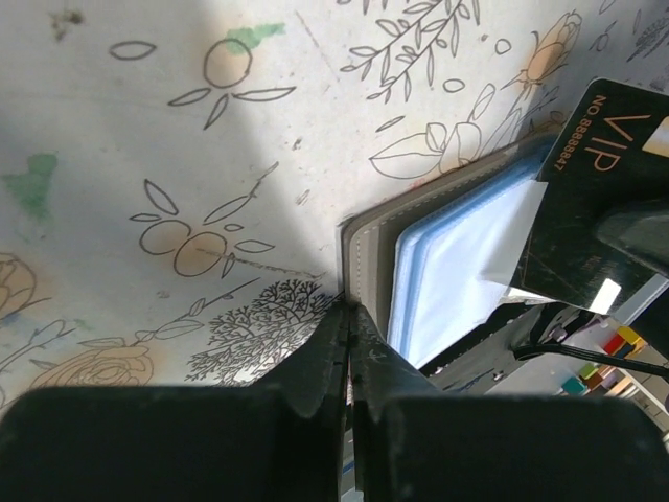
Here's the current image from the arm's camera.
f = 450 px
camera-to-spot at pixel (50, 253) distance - 8 cm
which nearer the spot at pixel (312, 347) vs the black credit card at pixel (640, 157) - The spot at pixel (312, 347)
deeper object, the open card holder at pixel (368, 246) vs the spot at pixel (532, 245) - The spot at pixel (532, 245)
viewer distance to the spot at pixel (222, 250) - 10 cm
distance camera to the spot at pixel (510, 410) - 3 cm
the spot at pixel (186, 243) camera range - 10 cm
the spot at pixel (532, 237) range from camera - 16 cm
